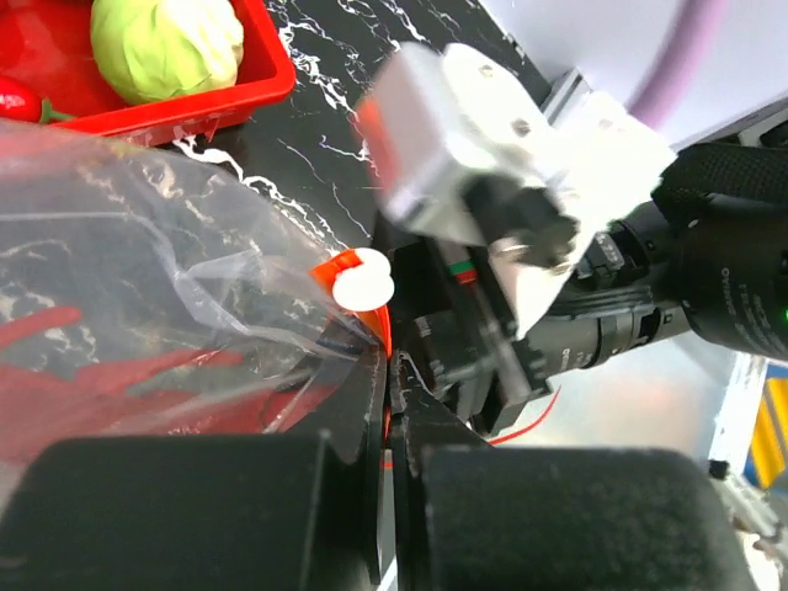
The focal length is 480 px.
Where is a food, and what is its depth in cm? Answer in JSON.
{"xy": [160, 49], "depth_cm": 29.9}
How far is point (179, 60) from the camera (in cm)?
30.5
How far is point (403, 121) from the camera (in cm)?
10.7
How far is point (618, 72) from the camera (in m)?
0.625
